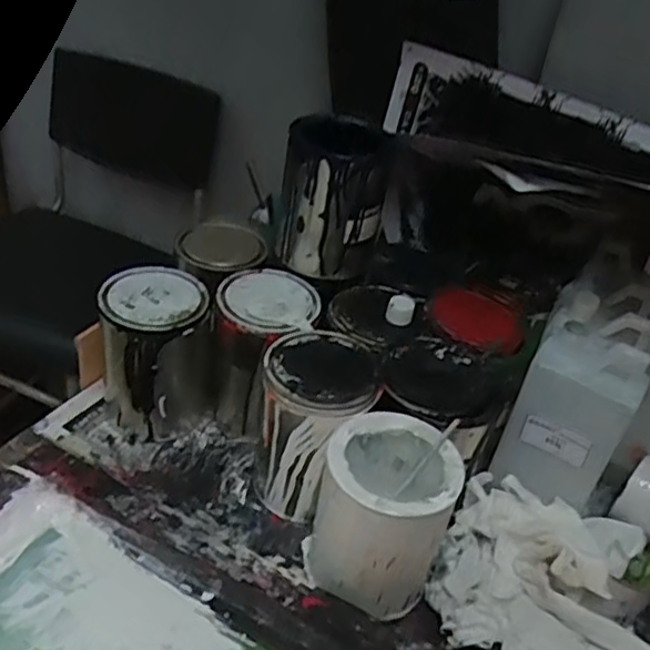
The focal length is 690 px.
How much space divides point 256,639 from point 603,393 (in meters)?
0.347

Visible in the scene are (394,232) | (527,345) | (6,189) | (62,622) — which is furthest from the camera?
(6,189)

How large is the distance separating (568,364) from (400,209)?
333mm

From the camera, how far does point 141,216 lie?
52.33 inches

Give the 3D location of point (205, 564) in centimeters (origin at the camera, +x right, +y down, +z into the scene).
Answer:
(-10.0, 20.0, 58.1)

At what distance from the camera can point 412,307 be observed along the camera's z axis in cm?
70.0

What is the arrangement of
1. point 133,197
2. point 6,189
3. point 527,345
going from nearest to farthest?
point 527,345 < point 133,197 < point 6,189

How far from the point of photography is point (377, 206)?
2.296ft

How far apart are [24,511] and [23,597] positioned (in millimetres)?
81

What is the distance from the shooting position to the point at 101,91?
43.57 inches

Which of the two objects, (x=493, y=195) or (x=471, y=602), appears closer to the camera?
(x=471, y=602)

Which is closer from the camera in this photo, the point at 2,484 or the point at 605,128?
the point at 2,484

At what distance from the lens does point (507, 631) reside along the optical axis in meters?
0.583

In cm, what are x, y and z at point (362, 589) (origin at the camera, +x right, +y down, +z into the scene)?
(3.1, 21.9, 57.6)

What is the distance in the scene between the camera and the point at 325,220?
2.264ft

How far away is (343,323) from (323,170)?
15.1 cm

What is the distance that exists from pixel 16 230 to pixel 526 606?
0.926 m

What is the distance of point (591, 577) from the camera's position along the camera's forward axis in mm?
585

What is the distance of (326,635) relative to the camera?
0.530m

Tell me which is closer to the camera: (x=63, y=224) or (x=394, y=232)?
(x=394, y=232)

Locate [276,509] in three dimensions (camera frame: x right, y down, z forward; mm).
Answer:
(-46, 177, 665)

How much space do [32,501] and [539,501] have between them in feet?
1.513

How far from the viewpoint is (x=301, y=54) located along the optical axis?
3.230 feet
